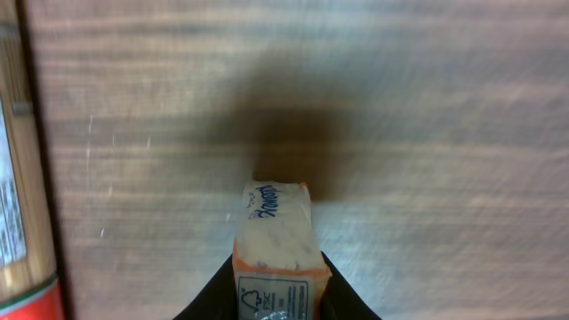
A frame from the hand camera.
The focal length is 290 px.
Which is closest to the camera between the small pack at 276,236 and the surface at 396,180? The small pack at 276,236.
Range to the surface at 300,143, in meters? ~0.115m.
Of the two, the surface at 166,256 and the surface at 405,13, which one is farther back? The surface at 166,256.
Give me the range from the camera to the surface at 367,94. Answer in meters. ~0.109m.
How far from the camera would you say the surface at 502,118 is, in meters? ~0.108m.
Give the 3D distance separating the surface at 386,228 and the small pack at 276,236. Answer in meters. ~0.061m.
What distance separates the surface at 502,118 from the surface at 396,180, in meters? ~0.045m.
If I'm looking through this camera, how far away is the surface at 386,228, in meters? ~0.121m.
